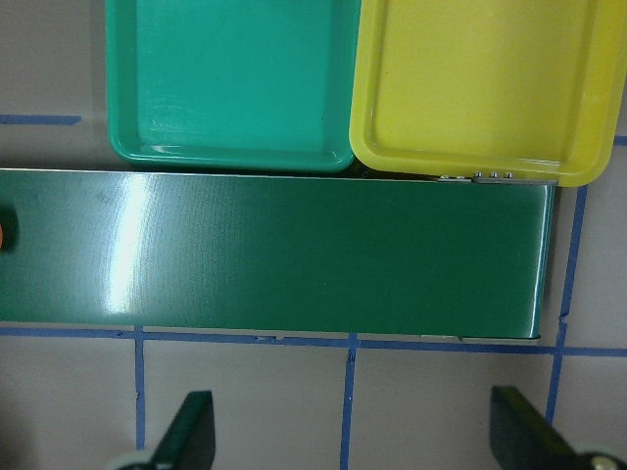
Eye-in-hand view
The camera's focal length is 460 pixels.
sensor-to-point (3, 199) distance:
16.8 in
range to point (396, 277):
17.1 in
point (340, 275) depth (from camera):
17.1 in
